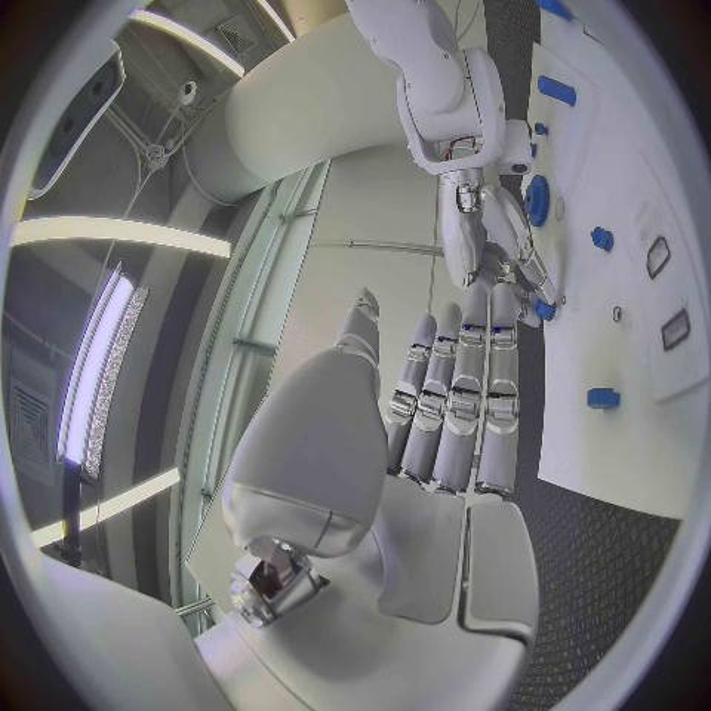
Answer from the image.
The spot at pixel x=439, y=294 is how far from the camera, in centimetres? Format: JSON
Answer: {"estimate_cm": 98}
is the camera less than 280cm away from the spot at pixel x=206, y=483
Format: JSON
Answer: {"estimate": true}
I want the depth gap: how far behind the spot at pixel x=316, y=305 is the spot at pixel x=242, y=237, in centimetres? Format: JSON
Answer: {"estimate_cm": 37}
